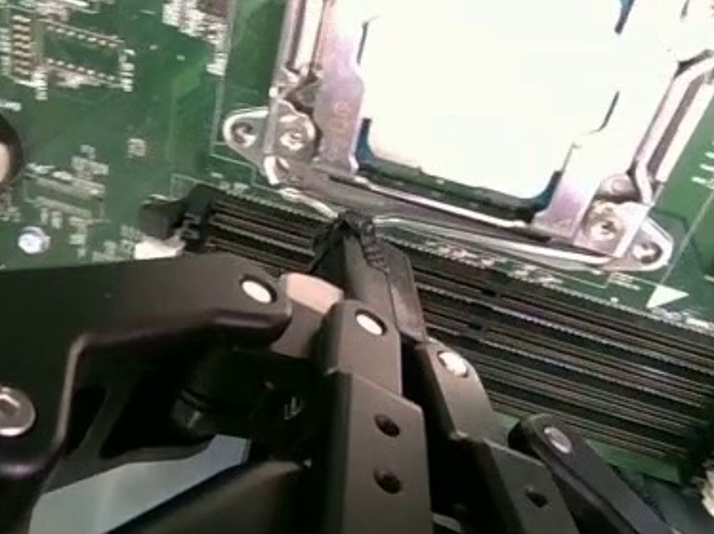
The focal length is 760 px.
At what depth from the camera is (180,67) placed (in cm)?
16.9

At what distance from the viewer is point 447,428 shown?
109 mm

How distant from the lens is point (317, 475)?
0.083 m

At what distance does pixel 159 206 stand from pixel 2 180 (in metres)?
0.048

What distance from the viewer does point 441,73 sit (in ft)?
0.503

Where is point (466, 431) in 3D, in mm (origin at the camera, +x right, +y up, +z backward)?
(16, -24, -109)

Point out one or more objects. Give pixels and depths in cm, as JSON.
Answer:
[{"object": "metal-framed socket", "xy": [312, 35], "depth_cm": 15.6}, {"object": "pale silver-topped square chip", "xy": [499, 52], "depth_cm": 15.0}]

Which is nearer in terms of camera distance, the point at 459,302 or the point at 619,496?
the point at 619,496

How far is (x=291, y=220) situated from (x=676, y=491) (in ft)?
0.411

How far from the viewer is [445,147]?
0.161 meters

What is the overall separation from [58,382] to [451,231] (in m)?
0.114

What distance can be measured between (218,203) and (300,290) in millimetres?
57

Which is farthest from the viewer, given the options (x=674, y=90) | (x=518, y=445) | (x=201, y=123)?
(x=201, y=123)

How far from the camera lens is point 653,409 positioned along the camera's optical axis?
19.0 centimetres

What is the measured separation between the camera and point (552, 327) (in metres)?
0.185

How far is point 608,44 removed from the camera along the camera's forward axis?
0.147 metres

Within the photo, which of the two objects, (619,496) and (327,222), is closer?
(619,496)

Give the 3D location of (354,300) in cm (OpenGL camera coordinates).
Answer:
(-0.1, -0.6, -12.5)
